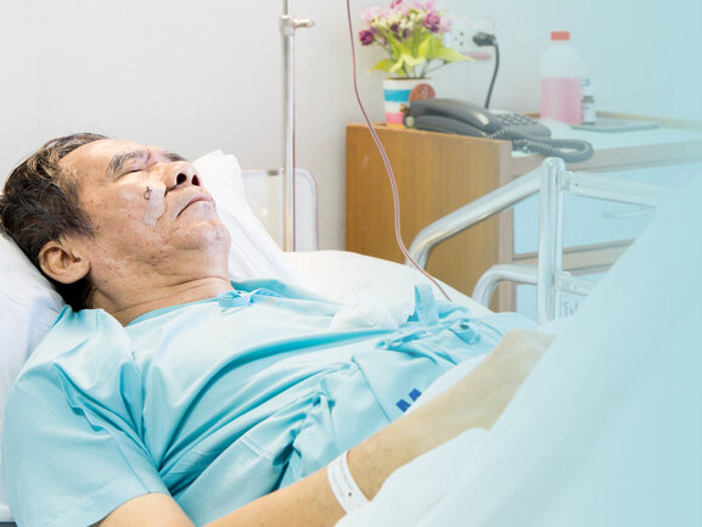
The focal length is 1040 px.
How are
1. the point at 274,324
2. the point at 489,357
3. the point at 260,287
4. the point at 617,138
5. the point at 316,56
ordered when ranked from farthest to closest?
1. the point at 316,56
2. the point at 617,138
3. the point at 260,287
4. the point at 274,324
5. the point at 489,357

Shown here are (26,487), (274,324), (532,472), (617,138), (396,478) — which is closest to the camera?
(532,472)

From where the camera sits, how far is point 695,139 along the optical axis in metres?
0.31

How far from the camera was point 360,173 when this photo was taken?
107 inches

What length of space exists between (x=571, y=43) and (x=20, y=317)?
1796 millimetres

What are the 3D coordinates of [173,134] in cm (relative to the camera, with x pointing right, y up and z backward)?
(-43, 31, -251)

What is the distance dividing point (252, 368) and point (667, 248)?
2.52 feet

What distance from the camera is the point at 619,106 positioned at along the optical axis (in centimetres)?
269

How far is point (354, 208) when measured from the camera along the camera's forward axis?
2.78 m

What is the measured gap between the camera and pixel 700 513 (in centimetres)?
40

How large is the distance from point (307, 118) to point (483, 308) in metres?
1.24

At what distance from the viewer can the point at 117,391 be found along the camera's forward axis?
3.76 feet

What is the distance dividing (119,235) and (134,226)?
23 millimetres

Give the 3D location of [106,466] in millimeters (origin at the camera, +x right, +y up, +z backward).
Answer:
(-238, -197, -1026)

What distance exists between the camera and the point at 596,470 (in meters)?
0.51

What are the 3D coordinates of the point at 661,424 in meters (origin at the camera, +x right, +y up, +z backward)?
(0.13, -0.07, -0.44)

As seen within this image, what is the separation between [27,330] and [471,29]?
1.74 m

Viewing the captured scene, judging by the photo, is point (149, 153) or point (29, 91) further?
point (29, 91)

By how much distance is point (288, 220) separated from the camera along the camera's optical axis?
2.22 metres

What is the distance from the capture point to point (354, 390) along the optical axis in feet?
3.55

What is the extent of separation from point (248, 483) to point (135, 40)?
1.58 meters

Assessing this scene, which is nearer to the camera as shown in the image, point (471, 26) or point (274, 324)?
point (274, 324)

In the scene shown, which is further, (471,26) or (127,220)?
(471,26)
